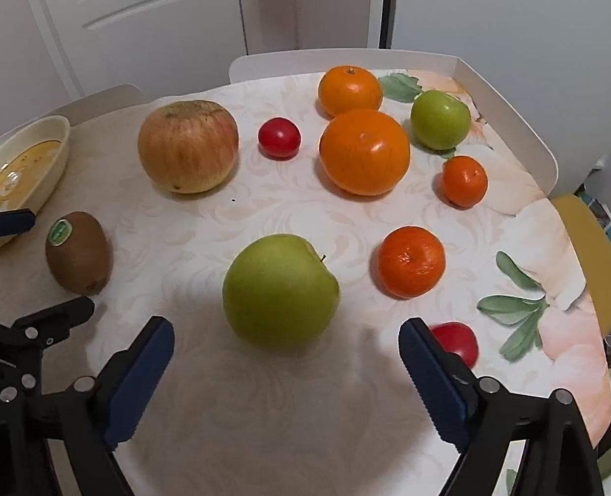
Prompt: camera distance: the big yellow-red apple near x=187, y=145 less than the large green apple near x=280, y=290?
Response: nope

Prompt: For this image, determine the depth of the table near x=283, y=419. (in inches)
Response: About 5.3 inches.

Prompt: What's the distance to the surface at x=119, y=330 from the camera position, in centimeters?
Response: It's 15.5 centimeters away.

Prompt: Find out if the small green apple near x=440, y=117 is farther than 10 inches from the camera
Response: nope

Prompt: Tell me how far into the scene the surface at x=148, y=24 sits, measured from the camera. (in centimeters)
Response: That's 77.2 centimeters.

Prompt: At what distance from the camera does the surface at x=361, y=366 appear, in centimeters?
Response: It's roughly 14.8 centimeters from the lens.

